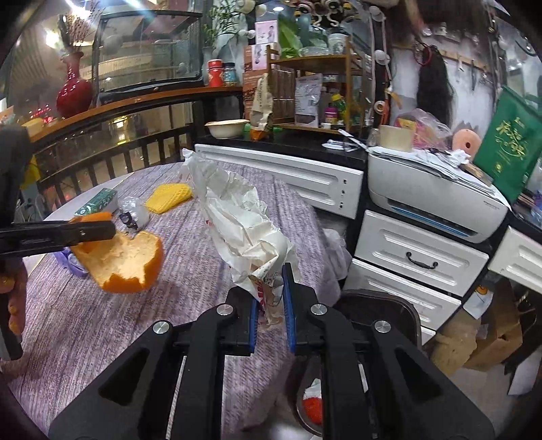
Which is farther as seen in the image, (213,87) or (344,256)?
(213,87)

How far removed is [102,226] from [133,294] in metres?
0.095

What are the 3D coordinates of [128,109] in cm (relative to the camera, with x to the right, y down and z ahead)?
(-63.8, -48.7, 66.9)

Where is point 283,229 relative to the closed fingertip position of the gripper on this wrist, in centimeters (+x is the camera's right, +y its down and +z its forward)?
(1.5, -2.1, 17.6)

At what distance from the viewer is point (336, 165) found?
1.853 ft

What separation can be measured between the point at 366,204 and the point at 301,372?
1.687 feet

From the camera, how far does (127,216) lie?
28.7 centimetres

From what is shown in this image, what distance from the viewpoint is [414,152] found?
1.448 ft

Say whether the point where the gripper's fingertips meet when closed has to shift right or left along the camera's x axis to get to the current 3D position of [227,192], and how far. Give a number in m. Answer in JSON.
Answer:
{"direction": "left", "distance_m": 0.028}

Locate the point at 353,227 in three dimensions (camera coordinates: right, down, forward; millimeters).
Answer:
(254, 25, 617)

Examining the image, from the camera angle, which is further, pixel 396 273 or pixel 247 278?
pixel 396 273

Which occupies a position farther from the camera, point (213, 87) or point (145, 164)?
point (145, 164)

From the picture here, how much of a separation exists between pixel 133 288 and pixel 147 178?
51.7 cm

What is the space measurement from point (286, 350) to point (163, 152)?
1.623m

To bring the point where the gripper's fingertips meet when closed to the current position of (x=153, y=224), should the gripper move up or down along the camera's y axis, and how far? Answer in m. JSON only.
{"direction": "up", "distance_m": 0.027}

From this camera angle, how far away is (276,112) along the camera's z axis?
33.52 inches

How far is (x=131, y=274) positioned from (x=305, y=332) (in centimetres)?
14.0

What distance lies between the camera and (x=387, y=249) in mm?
562

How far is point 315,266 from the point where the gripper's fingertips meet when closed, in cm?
12.3

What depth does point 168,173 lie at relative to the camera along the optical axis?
1.865 ft

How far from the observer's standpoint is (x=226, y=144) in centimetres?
81.2

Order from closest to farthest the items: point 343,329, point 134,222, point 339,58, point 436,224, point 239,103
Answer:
point 343,329, point 134,222, point 436,224, point 339,58, point 239,103

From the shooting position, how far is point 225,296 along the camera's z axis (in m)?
0.204

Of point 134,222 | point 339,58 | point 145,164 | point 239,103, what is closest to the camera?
point 134,222

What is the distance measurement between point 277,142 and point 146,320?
2.149ft

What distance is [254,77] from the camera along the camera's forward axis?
862mm

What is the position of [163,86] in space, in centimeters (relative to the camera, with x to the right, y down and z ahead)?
(-52.5, -64.1, 75.4)
